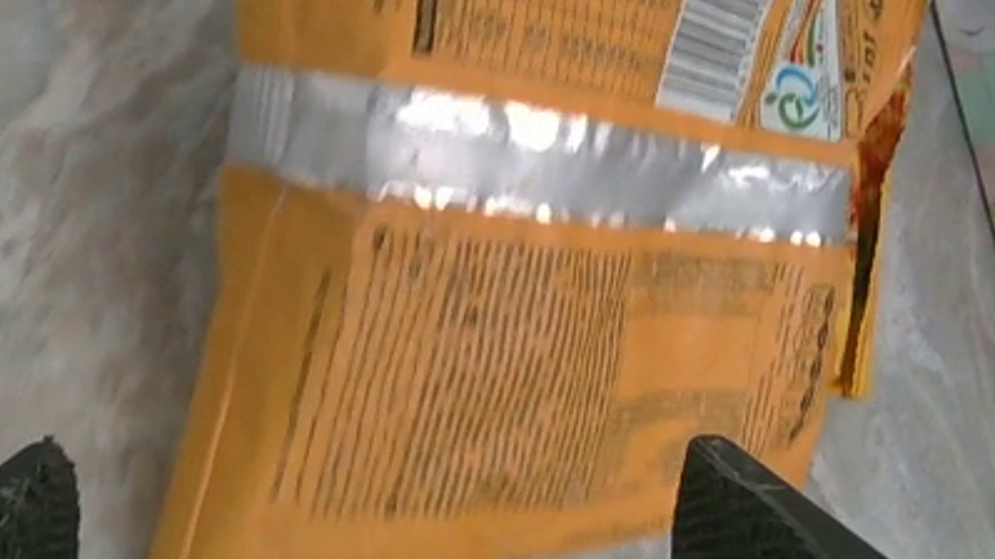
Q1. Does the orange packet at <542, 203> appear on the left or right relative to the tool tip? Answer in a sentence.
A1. Relative to my fingers, the orange packet at <542, 203> is on my right.

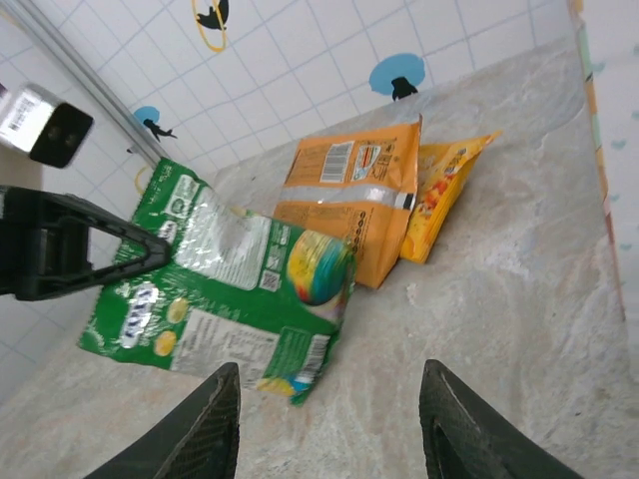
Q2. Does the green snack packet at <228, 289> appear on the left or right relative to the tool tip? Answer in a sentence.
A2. Relative to my fingers, the green snack packet at <228, 289> is on my left.

